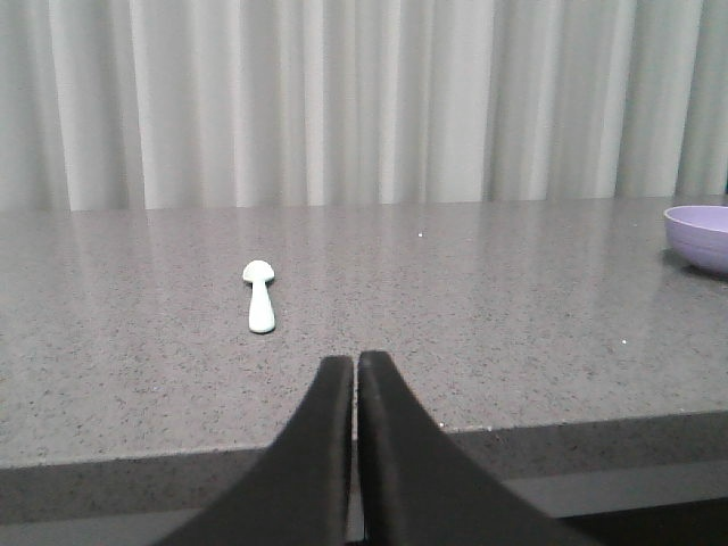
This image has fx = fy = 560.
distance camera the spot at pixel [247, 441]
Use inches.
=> Around 12.9in.
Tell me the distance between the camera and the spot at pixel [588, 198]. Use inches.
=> Around 39.7in.
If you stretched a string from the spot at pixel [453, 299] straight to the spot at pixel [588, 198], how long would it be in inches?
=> Around 23.2in.
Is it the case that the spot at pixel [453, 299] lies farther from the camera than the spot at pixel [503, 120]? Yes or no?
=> No.
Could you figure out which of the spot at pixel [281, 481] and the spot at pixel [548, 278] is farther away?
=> The spot at pixel [548, 278].
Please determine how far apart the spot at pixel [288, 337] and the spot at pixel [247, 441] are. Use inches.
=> Around 5.3in.
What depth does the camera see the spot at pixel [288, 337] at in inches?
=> Around 18.0in.
